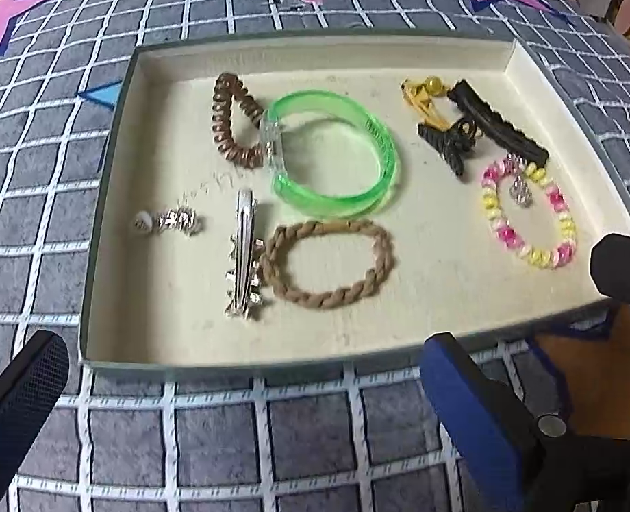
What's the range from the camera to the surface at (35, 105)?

Somewhere near 25.1 centimeters.

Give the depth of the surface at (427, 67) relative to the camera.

28.6 centimeters from the camera.

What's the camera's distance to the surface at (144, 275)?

19.1 centimeters, roughly.

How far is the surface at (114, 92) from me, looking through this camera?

About 26.1 centimeters from the camera.

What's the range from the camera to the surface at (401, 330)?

Looks like 19.1 centimeters.

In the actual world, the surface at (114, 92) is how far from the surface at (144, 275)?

The distance is about 15.7 centimeters.

